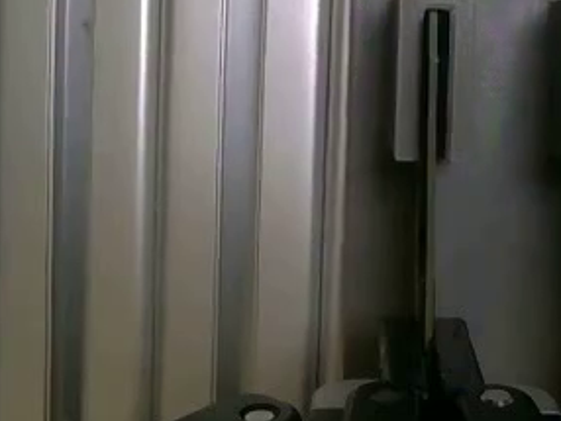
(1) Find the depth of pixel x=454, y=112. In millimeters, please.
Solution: 154 mm.
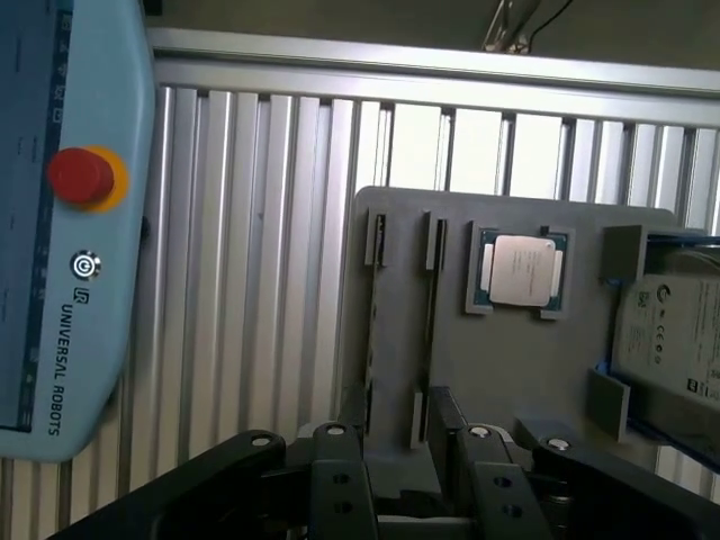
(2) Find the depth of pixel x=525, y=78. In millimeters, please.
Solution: 288 mm.
